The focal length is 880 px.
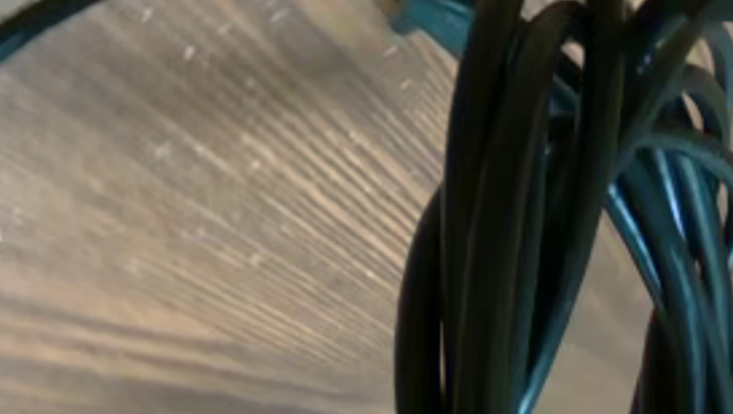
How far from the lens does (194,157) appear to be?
0.214 metres

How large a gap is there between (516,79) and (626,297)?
0.979ft

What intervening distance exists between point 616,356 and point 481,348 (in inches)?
13.83

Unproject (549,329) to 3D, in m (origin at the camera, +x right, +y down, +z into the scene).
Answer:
(0.020, 0.013, 0.093)

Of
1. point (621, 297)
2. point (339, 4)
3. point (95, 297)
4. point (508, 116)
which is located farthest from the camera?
point (621, 297)

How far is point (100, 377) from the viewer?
0.270 metres

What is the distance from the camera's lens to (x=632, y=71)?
9.8 centimetres

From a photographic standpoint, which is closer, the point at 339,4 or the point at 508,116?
the point at 508,116

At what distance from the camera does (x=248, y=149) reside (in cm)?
21.8

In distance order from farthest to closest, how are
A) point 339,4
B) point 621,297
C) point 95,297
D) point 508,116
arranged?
point 621,297, point 95,297, point 339,4, point 508,116

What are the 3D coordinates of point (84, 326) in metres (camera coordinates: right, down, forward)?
(-0.076, 0.033, 0.248)

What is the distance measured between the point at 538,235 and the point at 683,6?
3.0cm

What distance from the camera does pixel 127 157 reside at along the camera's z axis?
8.13 inches

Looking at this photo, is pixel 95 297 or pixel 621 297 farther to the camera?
pixel 621 297

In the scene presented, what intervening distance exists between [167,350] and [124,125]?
0.309 feet

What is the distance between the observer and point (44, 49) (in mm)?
178

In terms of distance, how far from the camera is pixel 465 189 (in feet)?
0.293

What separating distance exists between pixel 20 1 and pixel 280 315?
0.137m

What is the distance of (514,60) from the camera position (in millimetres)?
93

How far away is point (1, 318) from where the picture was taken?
0.234 m

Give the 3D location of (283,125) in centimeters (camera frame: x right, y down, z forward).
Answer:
(-1.9, -2.0, 21.6)
